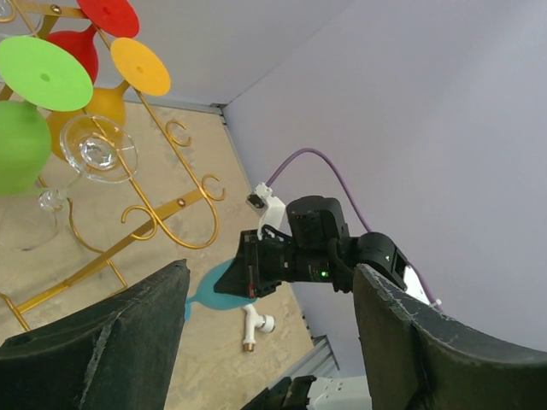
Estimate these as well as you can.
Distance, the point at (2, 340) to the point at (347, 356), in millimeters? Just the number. 773
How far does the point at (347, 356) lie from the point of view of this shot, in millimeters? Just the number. 979
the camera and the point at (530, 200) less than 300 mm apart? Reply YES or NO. NO
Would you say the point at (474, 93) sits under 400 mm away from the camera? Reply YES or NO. NO
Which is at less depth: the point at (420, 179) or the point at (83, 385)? point at (83, 385)
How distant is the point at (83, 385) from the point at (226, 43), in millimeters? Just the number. 880
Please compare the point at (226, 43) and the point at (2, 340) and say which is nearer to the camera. point at (2, 340)
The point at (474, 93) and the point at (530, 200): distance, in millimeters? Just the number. 244
